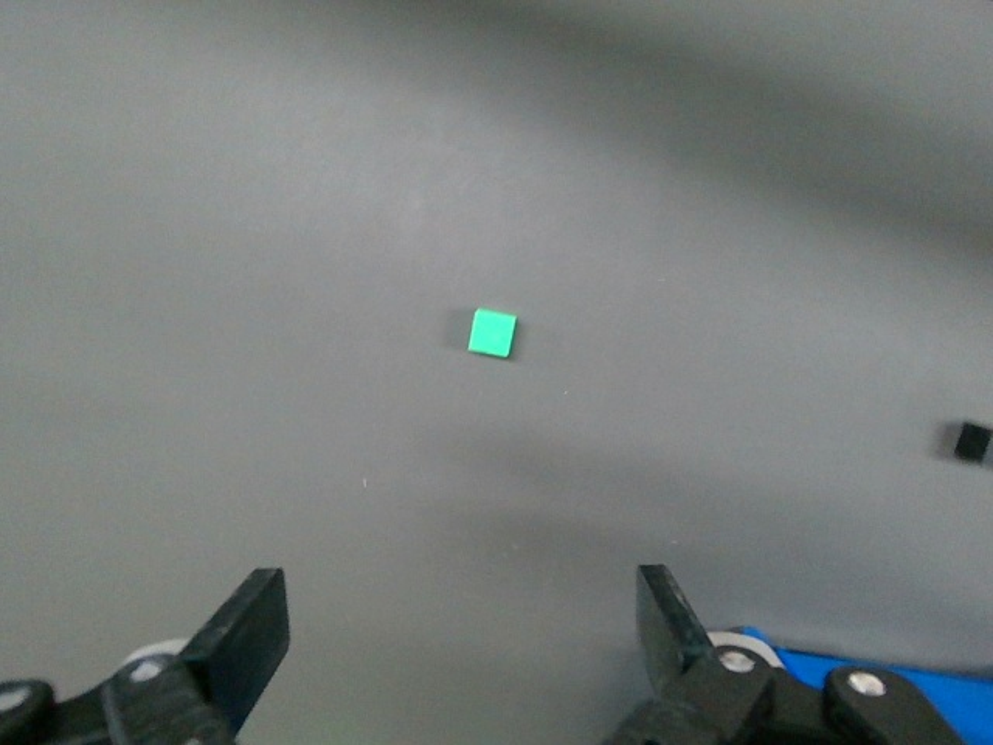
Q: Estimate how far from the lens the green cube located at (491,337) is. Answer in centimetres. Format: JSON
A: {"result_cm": 52.9}
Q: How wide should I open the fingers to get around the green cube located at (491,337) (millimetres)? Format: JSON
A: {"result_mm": 35}
